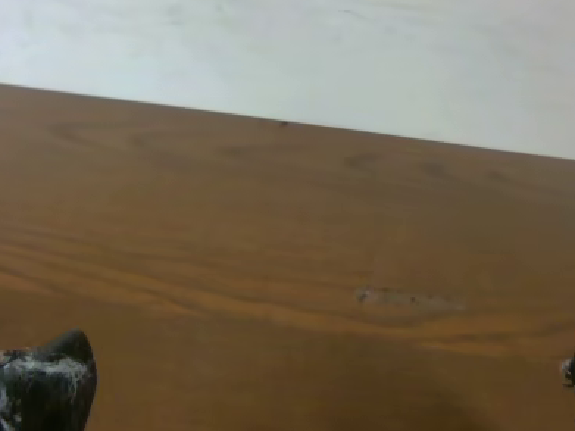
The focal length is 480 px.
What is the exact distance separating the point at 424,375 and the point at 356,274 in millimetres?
99

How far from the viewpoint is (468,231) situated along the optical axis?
0.429 m

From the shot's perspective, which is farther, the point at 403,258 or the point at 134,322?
the point at 403,258

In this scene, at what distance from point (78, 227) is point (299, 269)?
18.2cm

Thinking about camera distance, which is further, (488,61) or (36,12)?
(36,12)

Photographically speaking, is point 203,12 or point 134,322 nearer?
point 134,322

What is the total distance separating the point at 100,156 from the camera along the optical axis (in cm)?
49.5

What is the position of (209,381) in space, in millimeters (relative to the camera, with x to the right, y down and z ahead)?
(-45, 97, 284)

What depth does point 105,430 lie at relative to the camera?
0.256m

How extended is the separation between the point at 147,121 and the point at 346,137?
0.235 metres

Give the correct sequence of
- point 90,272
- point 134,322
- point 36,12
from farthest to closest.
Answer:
point 36,12 > point 90,272 > point 134,322

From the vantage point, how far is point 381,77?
21.80 inches

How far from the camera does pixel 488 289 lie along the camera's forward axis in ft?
1.196

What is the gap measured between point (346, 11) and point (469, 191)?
0.789ft

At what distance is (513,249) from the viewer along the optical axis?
40.9cm

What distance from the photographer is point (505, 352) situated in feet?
1.027

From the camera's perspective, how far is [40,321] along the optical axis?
0.315 m

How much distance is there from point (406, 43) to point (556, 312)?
1.090 ft

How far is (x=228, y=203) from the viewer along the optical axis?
439mm

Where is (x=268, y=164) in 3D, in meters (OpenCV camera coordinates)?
(-0.019, -0.054, 0.505)

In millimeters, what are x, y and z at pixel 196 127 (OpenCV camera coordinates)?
(-106, -104, 568)

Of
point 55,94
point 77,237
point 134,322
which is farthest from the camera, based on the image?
point 55,94

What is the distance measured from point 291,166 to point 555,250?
26.7cm
